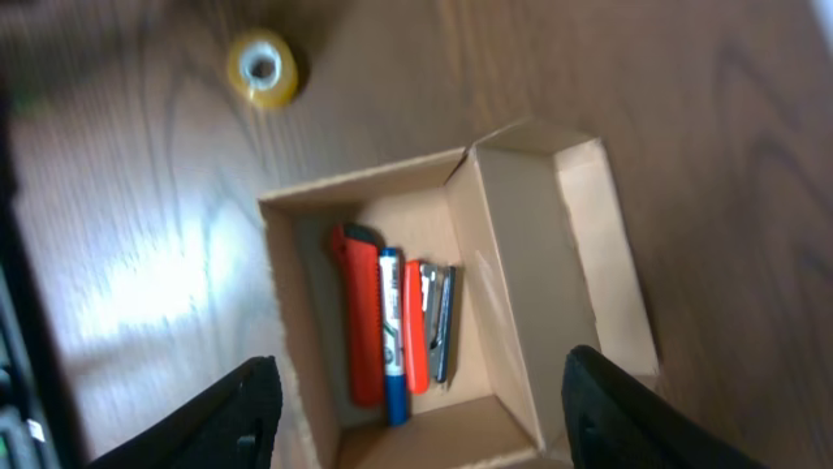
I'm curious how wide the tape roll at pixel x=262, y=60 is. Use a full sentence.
A grasp on the tape roll at pixel x=262, y=60 requires a jaw opening of about 2.1 in.
